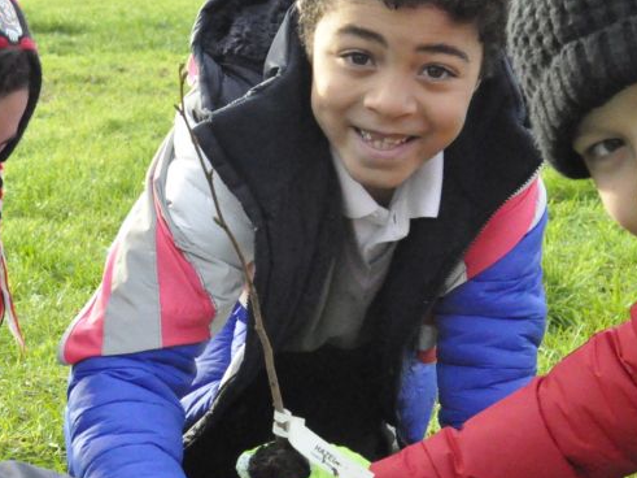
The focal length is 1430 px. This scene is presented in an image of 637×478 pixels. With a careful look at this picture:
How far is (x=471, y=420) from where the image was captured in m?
2.59

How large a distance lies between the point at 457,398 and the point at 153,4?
37.4ft

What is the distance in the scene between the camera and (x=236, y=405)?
10.2ft

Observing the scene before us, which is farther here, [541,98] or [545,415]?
[545,415]

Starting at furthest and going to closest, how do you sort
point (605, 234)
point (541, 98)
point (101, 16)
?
point (101, 16) > point (605, 234) > point (541, 98)

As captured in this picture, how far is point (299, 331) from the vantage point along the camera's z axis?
3010mm

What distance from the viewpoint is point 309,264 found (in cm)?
282

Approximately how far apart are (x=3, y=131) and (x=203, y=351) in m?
0.76

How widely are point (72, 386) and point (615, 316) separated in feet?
6.31

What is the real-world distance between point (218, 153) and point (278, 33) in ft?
1.11

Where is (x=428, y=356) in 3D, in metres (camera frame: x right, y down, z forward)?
(0.25, 0.26, 3.21)

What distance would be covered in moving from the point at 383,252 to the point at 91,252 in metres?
2.10

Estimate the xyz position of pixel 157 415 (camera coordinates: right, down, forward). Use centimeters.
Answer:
(-30, 33, 265)

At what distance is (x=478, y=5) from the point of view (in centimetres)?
264

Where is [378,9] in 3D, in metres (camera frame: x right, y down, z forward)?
(0.11, -0.42, 2.62)

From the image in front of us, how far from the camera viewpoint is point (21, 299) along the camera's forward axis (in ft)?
14.4

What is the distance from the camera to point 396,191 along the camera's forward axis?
2872 millimetres

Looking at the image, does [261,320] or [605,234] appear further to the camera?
[605,234]

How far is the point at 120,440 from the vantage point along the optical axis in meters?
2.58

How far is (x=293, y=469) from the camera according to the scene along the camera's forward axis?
253cm

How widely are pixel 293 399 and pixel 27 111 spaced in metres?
0.92

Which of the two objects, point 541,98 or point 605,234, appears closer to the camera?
point 541,98

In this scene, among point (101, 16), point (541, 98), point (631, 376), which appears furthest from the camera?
point (101, 16)
